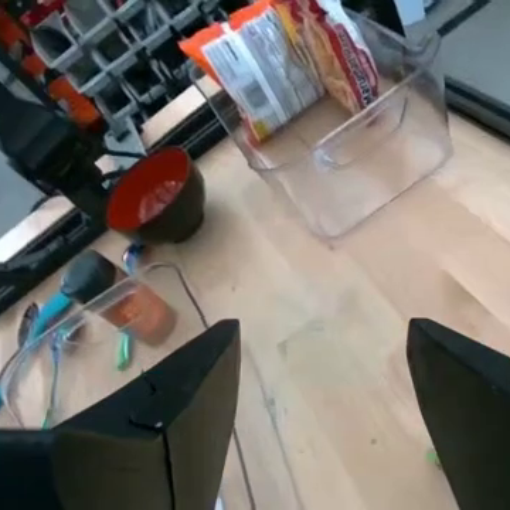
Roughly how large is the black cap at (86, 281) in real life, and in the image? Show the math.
Actual size ≈ 4.1 cm
Edges: (75, 299), (103, 257)
Size in pixels = √((103 − 75)² + (299 − 257)²) = 50 px
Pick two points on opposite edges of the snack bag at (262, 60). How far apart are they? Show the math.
Actual size ≈ 8.2 cm
Edges: (225, 88), (289, 40)
Size in pixels = √((289 − 225)² + (88 − 40)²) = 80 px
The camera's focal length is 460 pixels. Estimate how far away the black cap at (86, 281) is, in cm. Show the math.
Depth = focal length × actual size ÷ size in pixels = 460 × 4.1 ÷ 50 = 37.7 cm
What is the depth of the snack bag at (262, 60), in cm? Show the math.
Depth = focal length × actual size ÷ size in pixels = 460 × 8.2 ÷ 80 = 47.1 cm
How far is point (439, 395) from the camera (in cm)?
8.8
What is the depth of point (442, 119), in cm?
36.7
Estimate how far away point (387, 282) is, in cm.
35.9
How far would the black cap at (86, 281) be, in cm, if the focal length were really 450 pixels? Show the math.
Depth = focal length × actual size ÷ size in pixels = 450 × 4.1 ÷ 50 = 36.9 cm
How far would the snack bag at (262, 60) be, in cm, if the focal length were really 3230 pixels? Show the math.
Depth = focal length × actual size ÷ size in pixels = 3230 × 8.2 ÷ 80 = 331.1 cm
